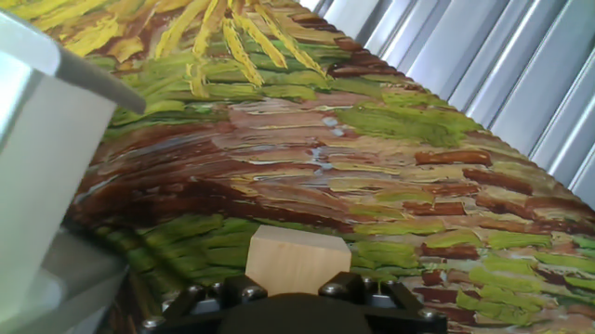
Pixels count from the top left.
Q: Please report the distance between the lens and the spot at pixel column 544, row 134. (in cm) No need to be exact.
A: approx. 33 cm
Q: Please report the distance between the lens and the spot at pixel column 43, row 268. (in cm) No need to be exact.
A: approx. 23 cm
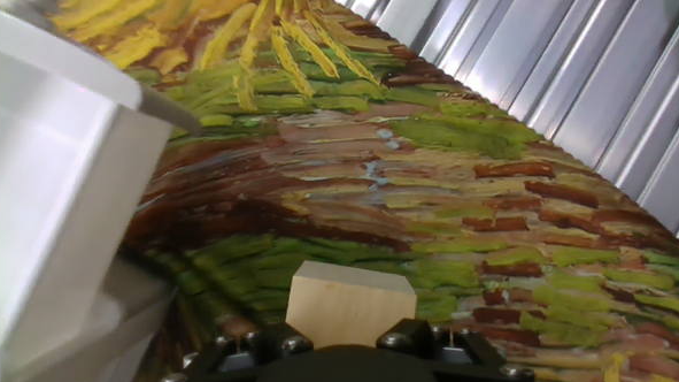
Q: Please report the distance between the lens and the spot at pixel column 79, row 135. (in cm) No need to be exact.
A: approx. 28 cm
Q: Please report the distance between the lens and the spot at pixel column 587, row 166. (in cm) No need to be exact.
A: approx. 38 cm
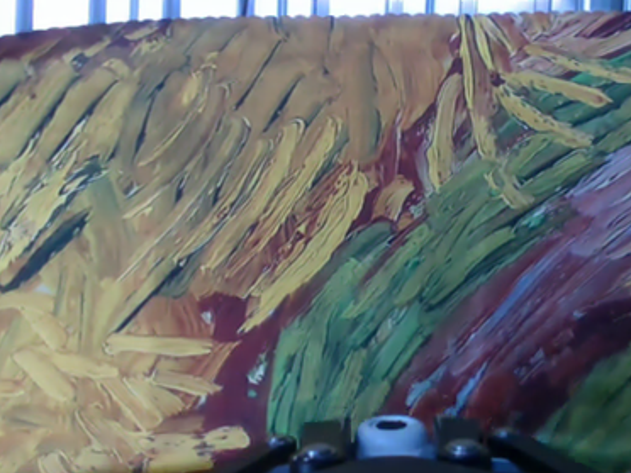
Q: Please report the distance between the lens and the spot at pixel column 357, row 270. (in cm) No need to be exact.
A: approx. 41 cm
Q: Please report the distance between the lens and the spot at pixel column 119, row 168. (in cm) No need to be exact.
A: approx. 42 cm
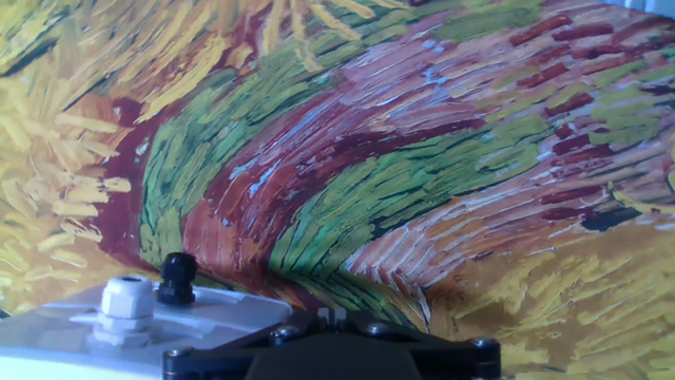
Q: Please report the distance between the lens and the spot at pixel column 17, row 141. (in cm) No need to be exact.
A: approx. 43 cm
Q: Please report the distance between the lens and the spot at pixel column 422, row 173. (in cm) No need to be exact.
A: approx. 43 cm
